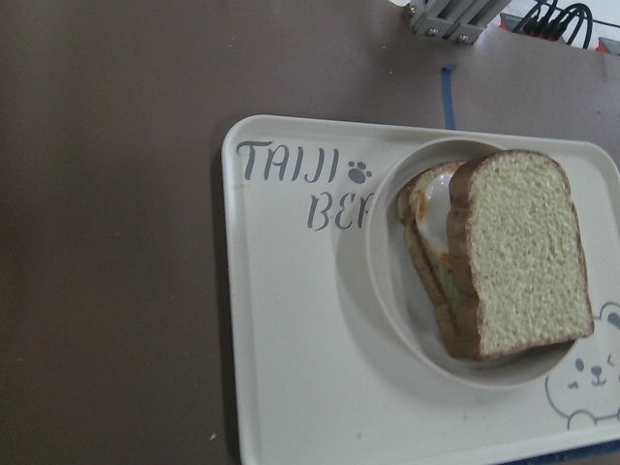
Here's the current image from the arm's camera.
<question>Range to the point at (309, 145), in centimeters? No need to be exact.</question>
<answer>~35cm.</answer>
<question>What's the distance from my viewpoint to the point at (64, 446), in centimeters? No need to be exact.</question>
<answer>~26cm.</answer>
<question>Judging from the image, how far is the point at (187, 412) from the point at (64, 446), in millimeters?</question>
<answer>~69mm.</answer>
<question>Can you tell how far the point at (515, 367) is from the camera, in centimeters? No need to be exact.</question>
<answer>~34cm.</answer>
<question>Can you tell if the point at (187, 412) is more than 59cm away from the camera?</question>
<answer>No.</answer>
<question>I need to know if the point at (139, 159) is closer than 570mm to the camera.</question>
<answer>Yes.</answer>
